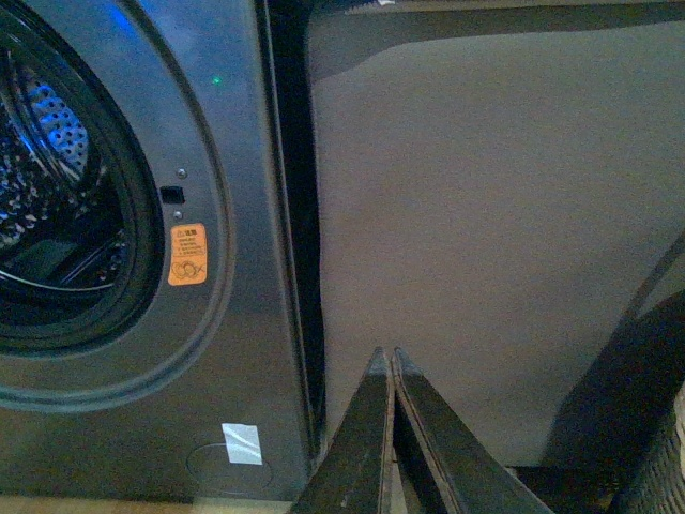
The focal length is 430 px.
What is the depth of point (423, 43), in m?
0.261
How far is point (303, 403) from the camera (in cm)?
43.4
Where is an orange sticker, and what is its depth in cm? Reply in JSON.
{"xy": [188, 238], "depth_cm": 34.3}
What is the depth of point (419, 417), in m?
0.075
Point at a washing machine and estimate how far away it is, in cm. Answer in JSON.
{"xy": [161, 359], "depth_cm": 41.8}
